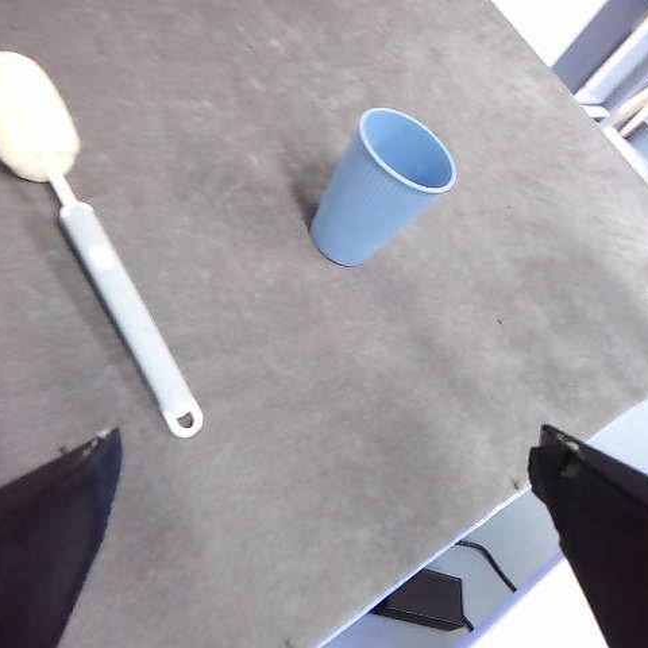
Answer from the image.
Approaching the cup to sweep it apart from the handle: come at it from the right or left, in camera terms? Answer: left
Where would you grab the handle, its right or left side, to pull it out toward the nearest side edge of the image? Answer: left
Which is nearer to bumping into the bottom border of the picture: the handle or the cup? Answer: the handle
